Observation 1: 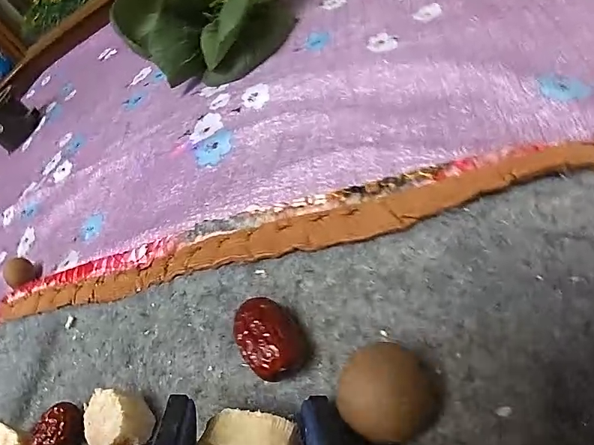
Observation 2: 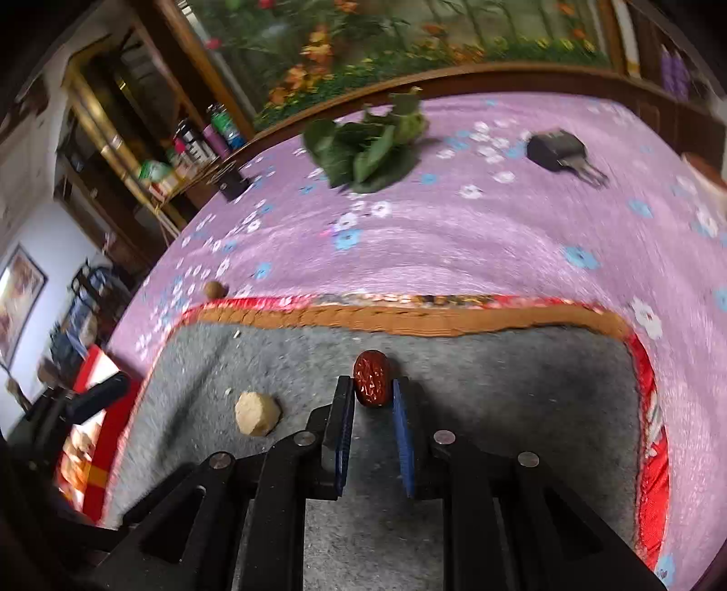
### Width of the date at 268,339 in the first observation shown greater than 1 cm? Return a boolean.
True

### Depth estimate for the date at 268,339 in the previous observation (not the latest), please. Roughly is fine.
The camera is 13 cm from the date at 268,339 in the previous observation (not the latest).

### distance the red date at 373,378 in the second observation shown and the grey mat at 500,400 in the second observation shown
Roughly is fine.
roughly 6 cm

